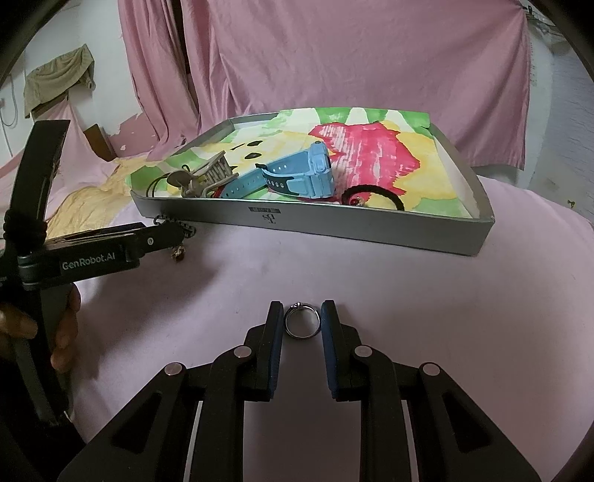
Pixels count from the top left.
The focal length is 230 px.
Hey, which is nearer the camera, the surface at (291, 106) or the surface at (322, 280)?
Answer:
The surface at (322, 280), by the look of it.
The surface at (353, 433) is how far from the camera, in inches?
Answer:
That's 3.2 inches.
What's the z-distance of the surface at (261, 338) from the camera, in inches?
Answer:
The camera is 3.3 inches from the surface at (261, 338).
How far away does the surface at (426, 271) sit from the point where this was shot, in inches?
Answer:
It's roughly 5.4 inches from the lens.
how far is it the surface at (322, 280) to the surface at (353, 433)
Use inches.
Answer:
It comes to 3.7 inches.
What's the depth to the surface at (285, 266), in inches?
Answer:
The depth is 6.0 inches.
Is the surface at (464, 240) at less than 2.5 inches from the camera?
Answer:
No.
